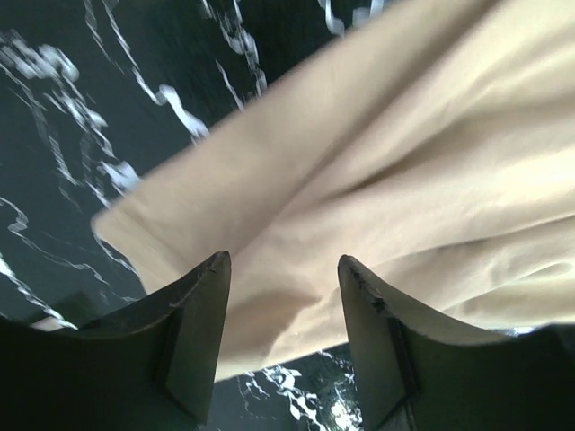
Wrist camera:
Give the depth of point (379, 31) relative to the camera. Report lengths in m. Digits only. 0.157
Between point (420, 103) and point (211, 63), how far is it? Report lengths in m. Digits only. 0.106
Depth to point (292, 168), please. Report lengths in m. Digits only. 0.186
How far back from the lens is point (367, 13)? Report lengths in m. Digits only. 0.164
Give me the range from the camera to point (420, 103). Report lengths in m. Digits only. 0.163
